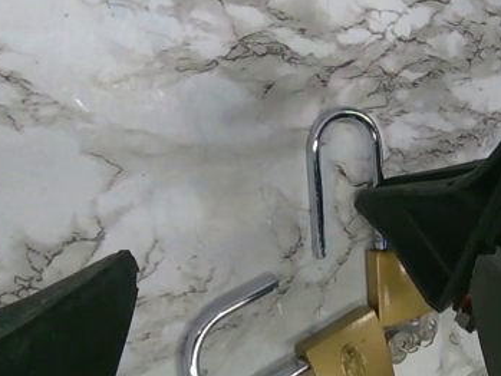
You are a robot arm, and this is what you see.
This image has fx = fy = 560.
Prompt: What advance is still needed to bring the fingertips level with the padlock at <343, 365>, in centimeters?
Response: 4.5

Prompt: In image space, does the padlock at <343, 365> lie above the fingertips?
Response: no

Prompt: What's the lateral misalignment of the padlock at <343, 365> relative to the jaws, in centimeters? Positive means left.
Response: -1.6

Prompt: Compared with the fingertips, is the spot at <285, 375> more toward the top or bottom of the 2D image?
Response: bottom

